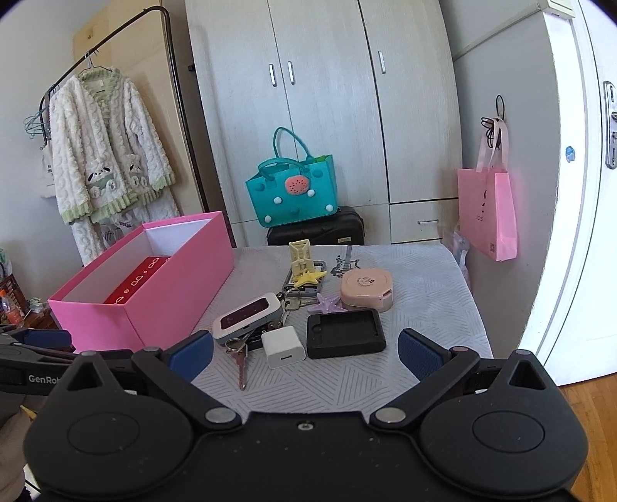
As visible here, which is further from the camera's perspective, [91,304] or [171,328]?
[171,328]

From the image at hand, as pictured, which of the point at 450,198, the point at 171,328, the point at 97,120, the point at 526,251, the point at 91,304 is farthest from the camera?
the point at 450,198

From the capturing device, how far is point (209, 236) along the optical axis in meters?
0.441

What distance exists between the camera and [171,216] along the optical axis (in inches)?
51.55

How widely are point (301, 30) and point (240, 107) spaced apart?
1.360 ft

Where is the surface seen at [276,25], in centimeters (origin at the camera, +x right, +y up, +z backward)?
(-11.1, 95.3, -83.4)

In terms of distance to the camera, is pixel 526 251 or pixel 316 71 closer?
pixel 526 251

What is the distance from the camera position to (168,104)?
109.7 cm

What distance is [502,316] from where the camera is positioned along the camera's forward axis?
805 millimetres

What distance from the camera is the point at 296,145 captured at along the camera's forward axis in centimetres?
108.2

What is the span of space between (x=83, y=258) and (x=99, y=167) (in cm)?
36.7

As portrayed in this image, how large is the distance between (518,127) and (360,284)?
2.290ft

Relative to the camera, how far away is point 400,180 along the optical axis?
44.18 inches

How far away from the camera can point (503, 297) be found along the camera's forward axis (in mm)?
796

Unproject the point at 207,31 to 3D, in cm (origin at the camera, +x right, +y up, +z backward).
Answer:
(-40.5, 98.1, -84.5)

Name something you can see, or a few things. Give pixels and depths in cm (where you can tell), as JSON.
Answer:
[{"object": "black case", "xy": [345, 335], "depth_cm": 32.4}, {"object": "pink round case", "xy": [367, 288], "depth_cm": 37.2}, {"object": "robe", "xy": [108, 155], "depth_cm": 88.7}, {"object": "wardrobe", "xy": [328, 116], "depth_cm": 101.7}, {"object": "white charger cube", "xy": [284, 346], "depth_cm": 30.6}, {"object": "white door", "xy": [594, 277]}]

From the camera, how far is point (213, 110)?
40.21 inches

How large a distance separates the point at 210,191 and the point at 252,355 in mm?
1273
